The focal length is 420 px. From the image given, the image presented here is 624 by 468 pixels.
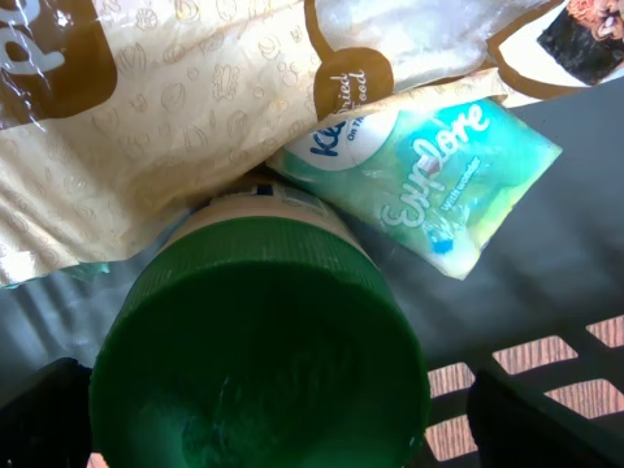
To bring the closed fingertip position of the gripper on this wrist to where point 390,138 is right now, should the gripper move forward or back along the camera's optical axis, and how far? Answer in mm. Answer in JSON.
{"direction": "forward", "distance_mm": 30}

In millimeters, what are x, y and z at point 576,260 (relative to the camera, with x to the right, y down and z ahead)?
(103, 10, 173)

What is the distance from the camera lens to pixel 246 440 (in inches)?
3.19

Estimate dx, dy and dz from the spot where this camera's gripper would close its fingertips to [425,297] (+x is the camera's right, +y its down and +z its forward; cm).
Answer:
(5.3, -0.9, 7.6)

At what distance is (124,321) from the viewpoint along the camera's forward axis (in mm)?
70

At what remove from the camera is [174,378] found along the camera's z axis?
2.99 inches

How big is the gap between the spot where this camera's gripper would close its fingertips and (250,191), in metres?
0.050

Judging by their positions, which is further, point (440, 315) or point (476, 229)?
point (440, 315)

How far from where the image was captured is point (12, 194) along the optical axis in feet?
0.311

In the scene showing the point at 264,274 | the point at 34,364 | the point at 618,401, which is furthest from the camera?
the point at 34,364

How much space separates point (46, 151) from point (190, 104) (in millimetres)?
33

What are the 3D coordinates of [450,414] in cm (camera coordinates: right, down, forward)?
(4.6, 6.0, 14.4)

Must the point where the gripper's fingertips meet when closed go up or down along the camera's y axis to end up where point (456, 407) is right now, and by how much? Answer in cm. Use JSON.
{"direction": "down", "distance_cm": 2.5}

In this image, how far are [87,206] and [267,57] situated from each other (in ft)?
0.180

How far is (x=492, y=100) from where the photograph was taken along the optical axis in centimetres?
13.0

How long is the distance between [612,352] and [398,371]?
115mm

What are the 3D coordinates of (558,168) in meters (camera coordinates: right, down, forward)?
(0.090, -0.024, 0.162)

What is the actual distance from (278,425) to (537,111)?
139 mm

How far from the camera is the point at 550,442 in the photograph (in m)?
0.071

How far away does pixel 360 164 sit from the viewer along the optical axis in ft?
0.417

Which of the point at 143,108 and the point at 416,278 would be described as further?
the point at 416,278

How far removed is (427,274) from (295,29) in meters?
0.107

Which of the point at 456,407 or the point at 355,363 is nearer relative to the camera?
the point at 355,363

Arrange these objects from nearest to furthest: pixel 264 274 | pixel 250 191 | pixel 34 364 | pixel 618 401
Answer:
pixel 264 274, pixel 250 191, pixel 618 401, pixel 34 364

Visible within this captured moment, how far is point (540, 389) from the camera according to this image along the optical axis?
0.478ft

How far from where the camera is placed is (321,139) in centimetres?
12.1
